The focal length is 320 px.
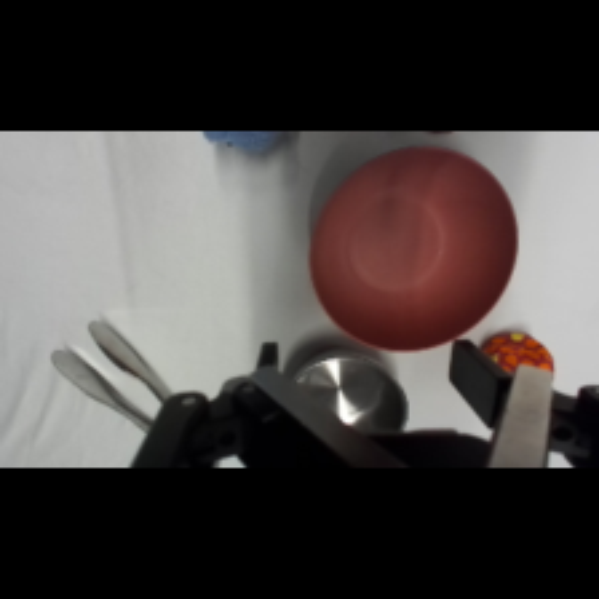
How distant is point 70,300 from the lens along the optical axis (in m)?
0.358

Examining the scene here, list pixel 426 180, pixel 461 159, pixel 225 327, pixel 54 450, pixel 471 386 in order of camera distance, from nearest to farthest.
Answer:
pixel 471 386, pixel 461 159, pixel 426 180, pixel 225 327, pixel 54 450

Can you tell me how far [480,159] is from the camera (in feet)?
1.004

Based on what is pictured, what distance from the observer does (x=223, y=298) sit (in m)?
0.353

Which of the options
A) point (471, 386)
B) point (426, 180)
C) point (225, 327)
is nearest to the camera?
point (471, 386)

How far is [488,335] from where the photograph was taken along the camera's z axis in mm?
360

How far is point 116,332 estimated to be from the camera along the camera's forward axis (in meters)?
0.369

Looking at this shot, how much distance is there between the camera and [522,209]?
1.048 ft

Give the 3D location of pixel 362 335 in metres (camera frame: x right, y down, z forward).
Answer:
(0.058, 0.030, 0.303)

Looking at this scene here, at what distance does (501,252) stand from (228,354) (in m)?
0.292

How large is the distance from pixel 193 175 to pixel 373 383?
293mm

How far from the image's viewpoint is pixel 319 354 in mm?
371

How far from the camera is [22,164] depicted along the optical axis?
0.316 m

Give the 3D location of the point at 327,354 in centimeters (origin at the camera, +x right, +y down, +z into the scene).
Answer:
(3.0, 5.6, 35.8)

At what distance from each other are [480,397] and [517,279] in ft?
0.906

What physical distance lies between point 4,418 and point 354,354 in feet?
1.453

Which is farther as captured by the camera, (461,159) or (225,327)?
(225,327)

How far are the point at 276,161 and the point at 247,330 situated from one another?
0.179 meters

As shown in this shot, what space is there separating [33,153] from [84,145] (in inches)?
2.04

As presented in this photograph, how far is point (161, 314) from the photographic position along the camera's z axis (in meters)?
0.360

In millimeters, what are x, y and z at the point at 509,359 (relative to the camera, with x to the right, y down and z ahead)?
(205, 55, 318)

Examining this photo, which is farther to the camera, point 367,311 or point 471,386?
point 367,311

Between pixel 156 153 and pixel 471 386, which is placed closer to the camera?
pixel 471 386
